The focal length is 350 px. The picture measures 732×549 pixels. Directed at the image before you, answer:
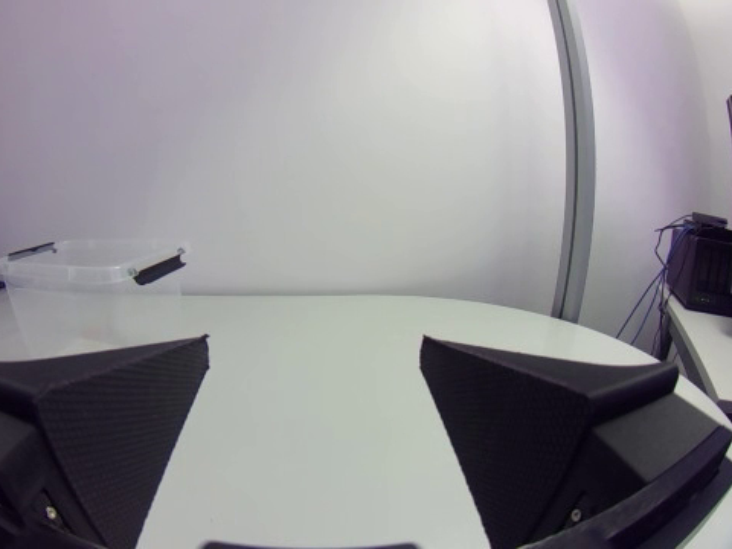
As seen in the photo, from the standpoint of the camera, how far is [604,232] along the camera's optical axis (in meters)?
0.881

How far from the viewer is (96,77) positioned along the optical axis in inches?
22.66

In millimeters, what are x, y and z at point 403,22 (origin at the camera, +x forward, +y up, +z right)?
(676, 605, 113)

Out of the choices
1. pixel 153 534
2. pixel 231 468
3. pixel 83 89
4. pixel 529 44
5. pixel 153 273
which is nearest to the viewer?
pixel 153 534

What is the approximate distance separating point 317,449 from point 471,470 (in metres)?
0.282

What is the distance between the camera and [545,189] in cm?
84.3

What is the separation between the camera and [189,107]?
0.654m

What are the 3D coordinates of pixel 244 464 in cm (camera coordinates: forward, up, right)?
(28.1, -18.4, -10.9)

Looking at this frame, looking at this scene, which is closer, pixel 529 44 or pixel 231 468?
pixel 231 468

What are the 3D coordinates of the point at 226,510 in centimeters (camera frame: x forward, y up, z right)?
(22.3, -19.9, -10.7)

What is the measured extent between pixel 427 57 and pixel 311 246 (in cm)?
54.1

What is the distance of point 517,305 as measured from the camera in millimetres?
918

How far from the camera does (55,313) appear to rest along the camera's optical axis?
29.8 cm

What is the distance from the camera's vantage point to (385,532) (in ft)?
0.715

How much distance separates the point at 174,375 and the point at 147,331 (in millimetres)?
367

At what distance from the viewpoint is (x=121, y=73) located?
1.939 ft

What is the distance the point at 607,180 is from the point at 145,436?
1155 mm

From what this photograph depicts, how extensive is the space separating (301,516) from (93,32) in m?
1.111

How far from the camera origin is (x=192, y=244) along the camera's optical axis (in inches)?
29.14

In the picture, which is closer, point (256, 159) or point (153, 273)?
point (153, 273)

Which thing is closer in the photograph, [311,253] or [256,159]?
[256,159]

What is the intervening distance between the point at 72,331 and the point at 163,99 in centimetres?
59.8

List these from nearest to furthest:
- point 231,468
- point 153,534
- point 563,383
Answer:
point 563,383
point 153,534
point 231,468
